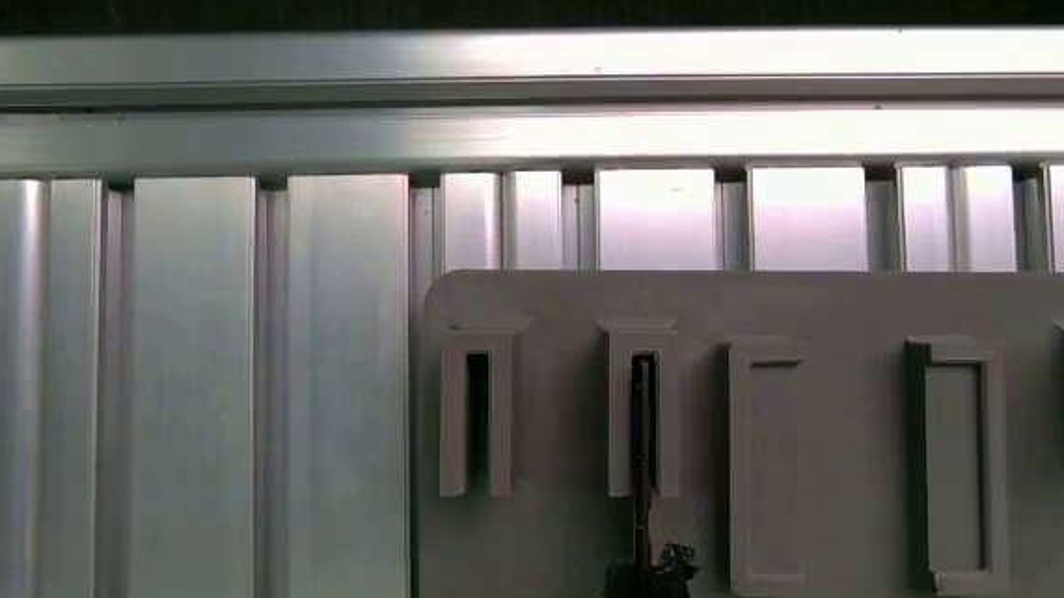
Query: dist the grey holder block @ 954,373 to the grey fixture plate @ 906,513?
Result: 4 cm
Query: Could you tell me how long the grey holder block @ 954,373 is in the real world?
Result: 6 cm
